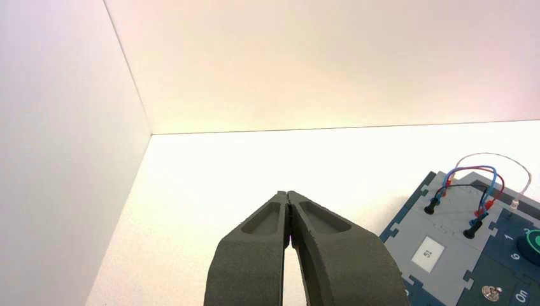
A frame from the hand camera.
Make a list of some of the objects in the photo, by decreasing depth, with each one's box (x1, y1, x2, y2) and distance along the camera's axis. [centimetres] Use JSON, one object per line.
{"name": "gray electronic task board", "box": [380, 172, 540, 306], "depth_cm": 35.7}
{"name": "green round knob", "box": [517, 229, 540, 266], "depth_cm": 35.4}

